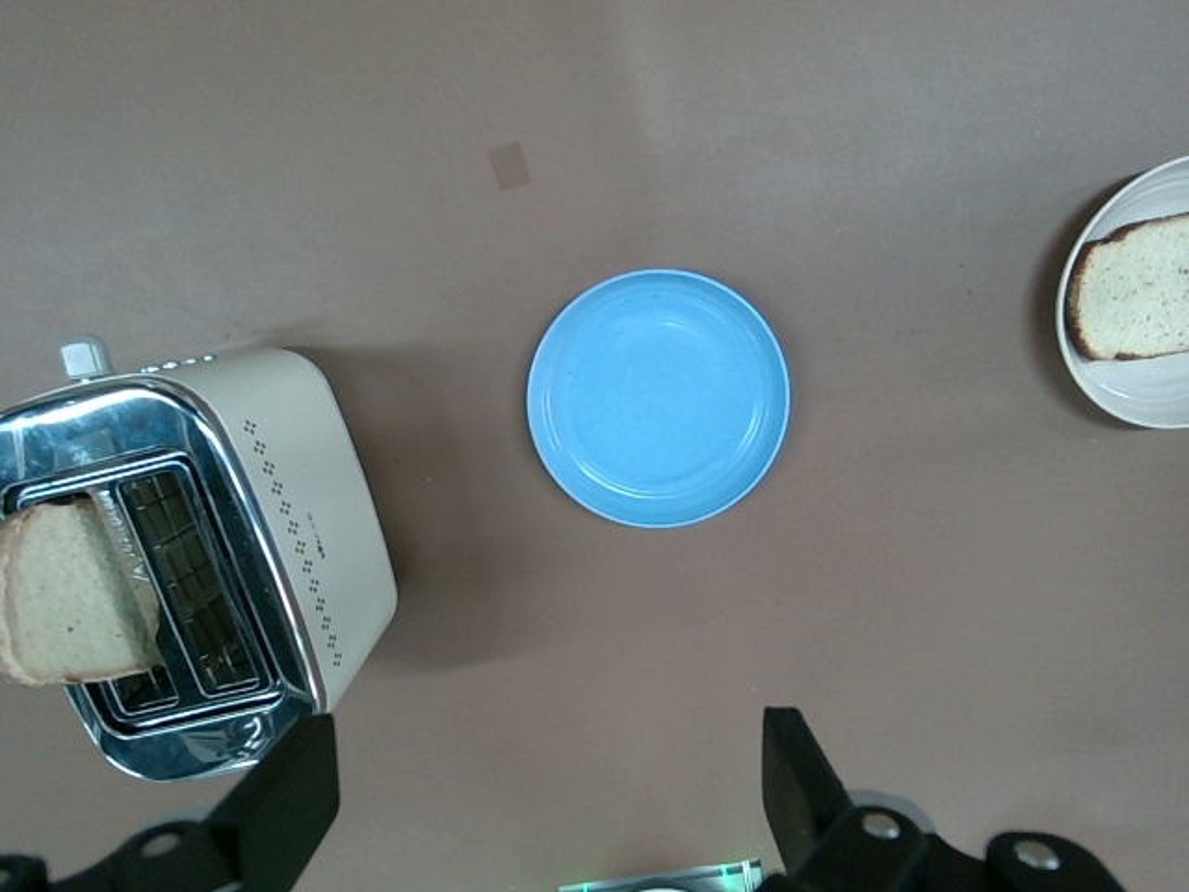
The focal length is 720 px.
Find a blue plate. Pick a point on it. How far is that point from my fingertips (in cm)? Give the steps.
Where the fingertips would meet: at (555, 726), depth ≈ 16.4 cm
Blue plate: at (658, 380), depth ≈ 55.7 cm
Ahead = object depth − fingertip depth = 55.7 − 16.4 = 39.3 cm
Right of the fingertips ≈ 5.5 cm
Down from the fingertips ≈ -11.9 cm
Straight-line distance = √(ahead² + right² + down²) = √(39.3² + 5.5² + (-11.9)²) = 41.4 cm
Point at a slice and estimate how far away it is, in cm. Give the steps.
Pixel: (1128, 283)
Edges: (1127, 227), (1127, 359)
Size in pixels = 359 − 227 = 132 px
True size ≈ 9.8 cm
Distance = focal length × true size ÷ size in pixels = 720 × 9.8 ÷ 132 = 53.5 cm
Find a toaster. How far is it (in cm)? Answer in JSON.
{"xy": [216, 463], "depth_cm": 39.7}
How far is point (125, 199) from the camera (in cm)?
53.4
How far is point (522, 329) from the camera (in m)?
0.56
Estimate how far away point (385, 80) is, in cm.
51.4
